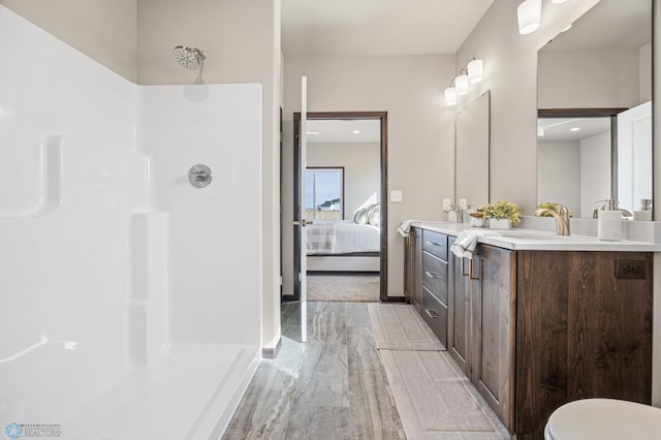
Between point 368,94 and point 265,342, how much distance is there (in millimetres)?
2637

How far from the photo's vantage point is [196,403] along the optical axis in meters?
1.46

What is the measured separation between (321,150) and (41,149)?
7.09m

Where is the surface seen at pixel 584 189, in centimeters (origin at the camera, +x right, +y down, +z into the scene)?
(134, -16, 179)

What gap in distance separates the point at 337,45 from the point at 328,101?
0.53 meters

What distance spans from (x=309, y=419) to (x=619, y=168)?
1828 millimetres

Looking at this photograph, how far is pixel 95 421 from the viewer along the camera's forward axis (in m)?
1.34

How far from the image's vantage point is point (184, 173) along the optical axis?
204 cm

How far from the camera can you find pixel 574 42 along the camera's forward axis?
1834mm

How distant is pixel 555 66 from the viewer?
77.9 inches

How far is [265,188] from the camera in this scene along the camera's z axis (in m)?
2.12

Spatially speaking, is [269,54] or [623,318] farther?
[269,54]

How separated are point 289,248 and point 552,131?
97.8 inches

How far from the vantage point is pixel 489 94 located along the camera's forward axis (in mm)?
2807

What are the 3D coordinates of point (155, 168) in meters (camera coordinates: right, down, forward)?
(-1.05, -0.31, 2.04)

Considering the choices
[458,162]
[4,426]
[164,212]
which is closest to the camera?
[4,426]

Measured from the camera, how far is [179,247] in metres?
2.07

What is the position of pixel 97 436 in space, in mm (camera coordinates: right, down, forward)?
(-859, 798, 1253)

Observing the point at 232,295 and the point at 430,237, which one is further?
the point at 430,237

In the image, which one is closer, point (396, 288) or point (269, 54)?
point (269, 54)

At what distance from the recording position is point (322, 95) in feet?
11.7

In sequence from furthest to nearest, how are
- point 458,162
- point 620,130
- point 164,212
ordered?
1. point 458,162
2. point 164,212
3. point 620,130

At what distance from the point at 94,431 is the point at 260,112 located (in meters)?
1.71
